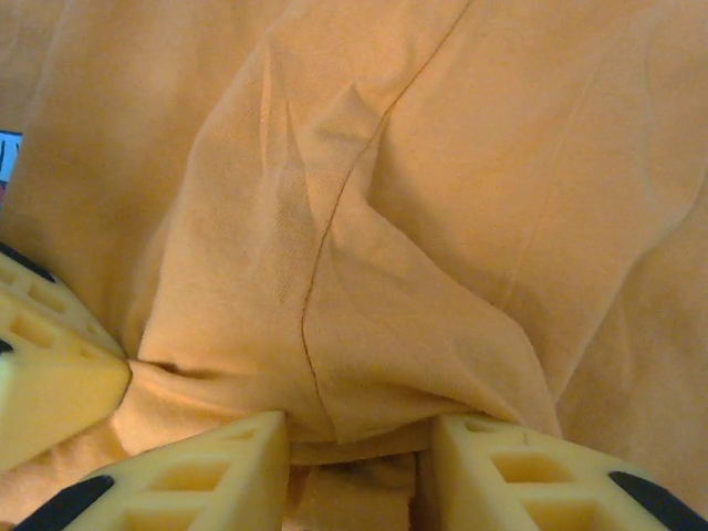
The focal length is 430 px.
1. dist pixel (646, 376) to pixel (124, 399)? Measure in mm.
135 millimeters
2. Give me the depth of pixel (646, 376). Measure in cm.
10.7 centimeters
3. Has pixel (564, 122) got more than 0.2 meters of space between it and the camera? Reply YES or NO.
NO
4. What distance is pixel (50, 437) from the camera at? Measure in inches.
4.0 inches
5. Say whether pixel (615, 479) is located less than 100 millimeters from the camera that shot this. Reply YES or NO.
YES
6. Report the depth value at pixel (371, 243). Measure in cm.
10.0 centimeters
